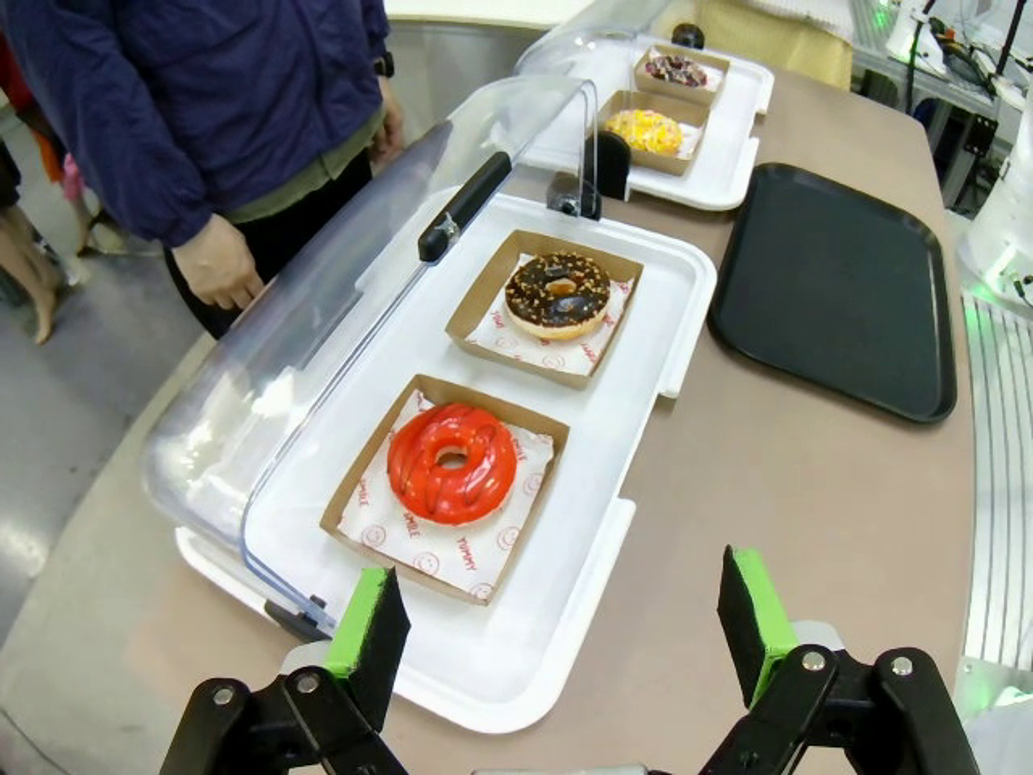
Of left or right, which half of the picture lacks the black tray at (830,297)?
Left
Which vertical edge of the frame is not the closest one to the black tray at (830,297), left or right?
Left
